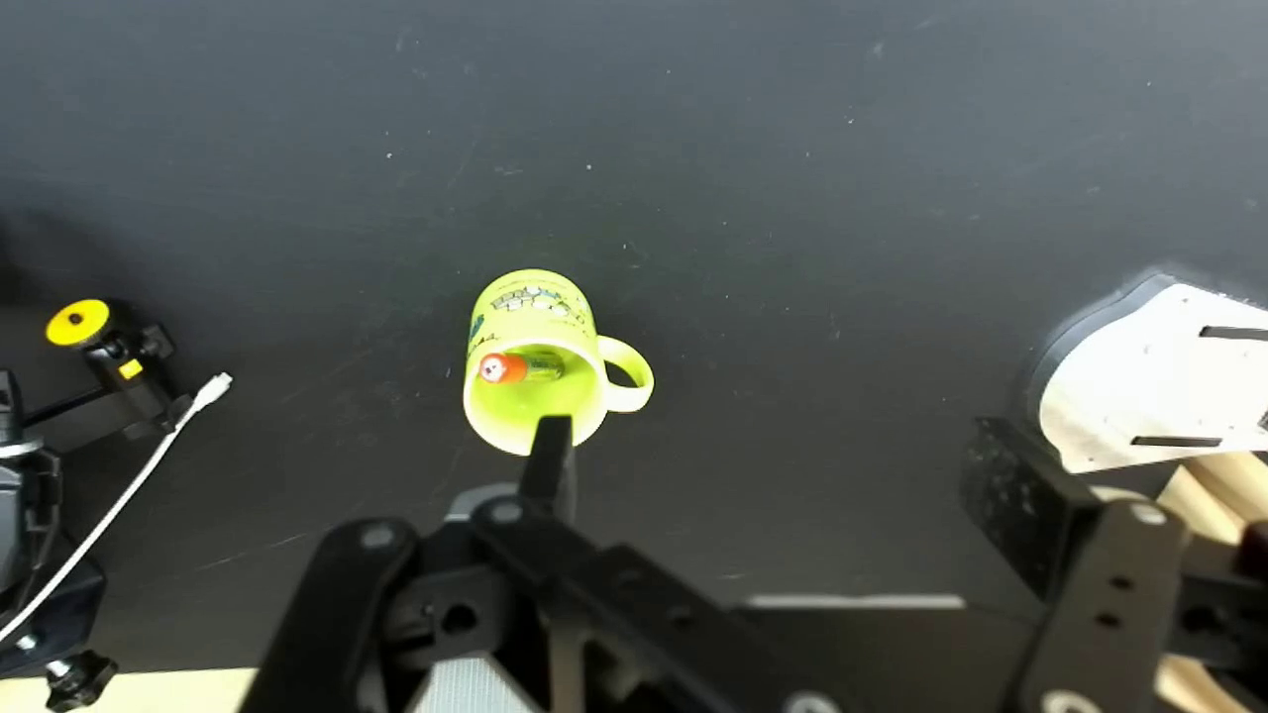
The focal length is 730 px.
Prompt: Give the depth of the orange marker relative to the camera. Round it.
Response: roughly 0.39 meters

